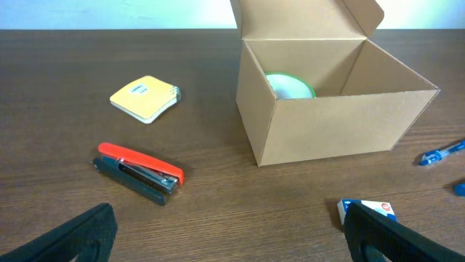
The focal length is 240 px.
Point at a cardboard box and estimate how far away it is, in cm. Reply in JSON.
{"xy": [307, 42], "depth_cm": 32.9}
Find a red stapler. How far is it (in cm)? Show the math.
Pixel: (147, 175)
Opposite edges: (129, 187), (145, 155)
Apparent span = √((145 − 129)² + (187 − 155)²) = 36 px
Actual span ≈ 3.7 cm
Distance = focal length × actual span / apparent span = 240 × 3.7 / 36 = 24.7 cm
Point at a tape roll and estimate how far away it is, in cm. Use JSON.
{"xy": [291, 88], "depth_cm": 34.7}
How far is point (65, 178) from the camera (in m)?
0.26
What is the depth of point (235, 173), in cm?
27.9
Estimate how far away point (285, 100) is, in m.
0.22
